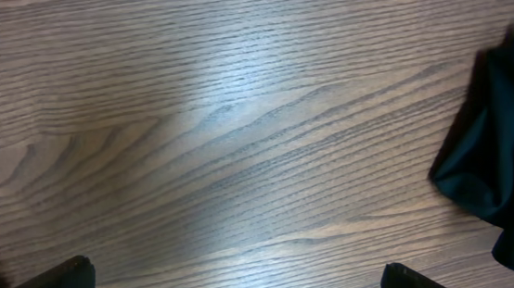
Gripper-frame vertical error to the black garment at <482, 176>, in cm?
down 5.0
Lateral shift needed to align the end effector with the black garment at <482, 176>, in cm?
right 21.4
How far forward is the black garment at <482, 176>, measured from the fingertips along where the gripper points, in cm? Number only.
16.1
